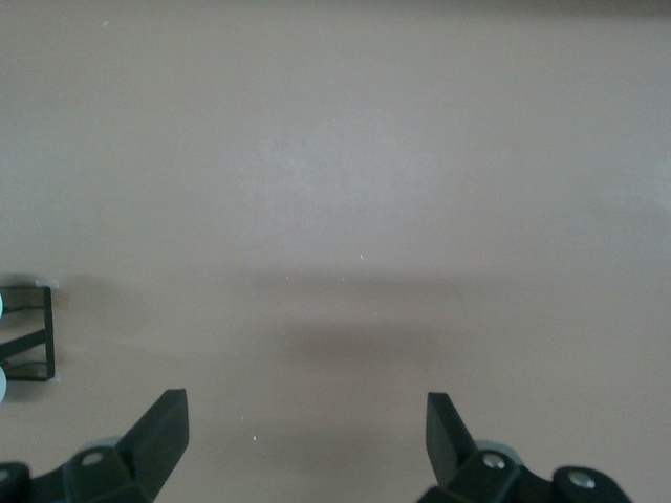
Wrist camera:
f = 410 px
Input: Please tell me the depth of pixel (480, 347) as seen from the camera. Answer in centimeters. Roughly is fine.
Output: It's 56 centimeters away.
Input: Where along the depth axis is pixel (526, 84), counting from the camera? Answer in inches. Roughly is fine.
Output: Around 21 inches.
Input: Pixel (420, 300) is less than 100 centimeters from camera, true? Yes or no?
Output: Yes.
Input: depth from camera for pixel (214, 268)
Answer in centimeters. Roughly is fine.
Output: Depth: 55 centimeters.
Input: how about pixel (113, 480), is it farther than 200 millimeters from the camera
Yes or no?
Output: No.
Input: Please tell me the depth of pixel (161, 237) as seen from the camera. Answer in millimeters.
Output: Roughly 546 millimeters.
